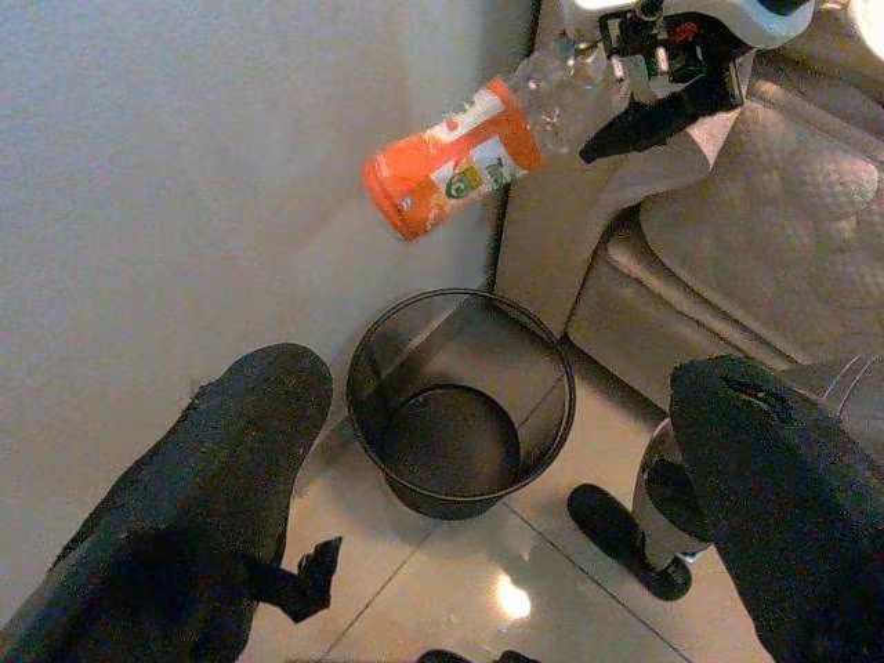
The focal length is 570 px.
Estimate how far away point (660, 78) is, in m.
0.251
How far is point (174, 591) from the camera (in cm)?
6.1
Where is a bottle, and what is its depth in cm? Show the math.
Pixel: (532, 116)
Endpoints: (472, 98), (520, 174)
Apparent size = √((520 - 472)² + (174 - 98)²) = 90 px
True size ≈ 4.9 cm
Distance from the camera = focal length · true size / apparent size = 570 · 4.9 / 90 = 31.0 cm
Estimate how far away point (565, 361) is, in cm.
68.5
